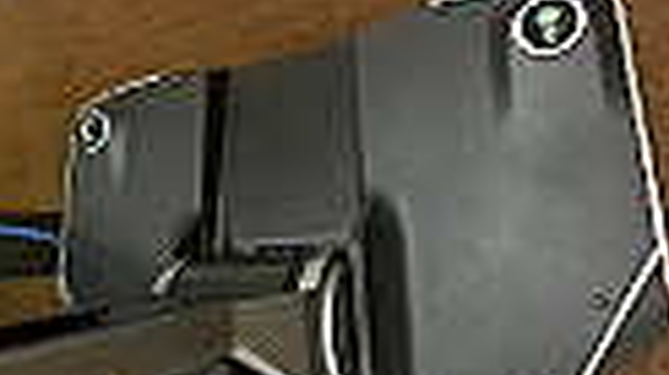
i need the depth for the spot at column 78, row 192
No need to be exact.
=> 625 millimeters
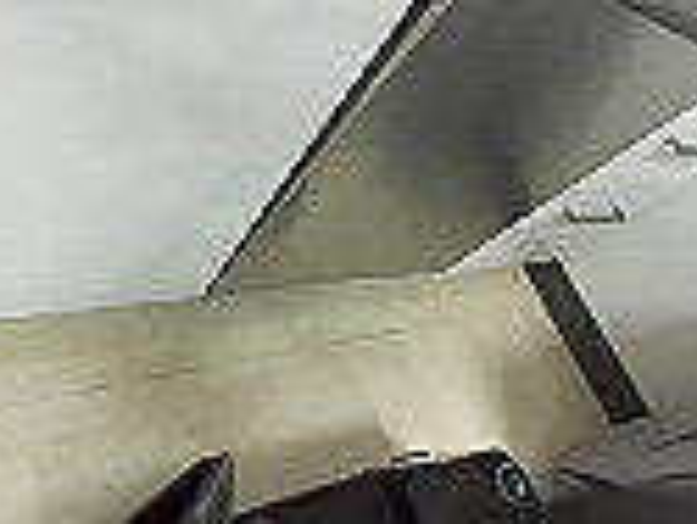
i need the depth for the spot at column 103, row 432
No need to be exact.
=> 747 millimeters
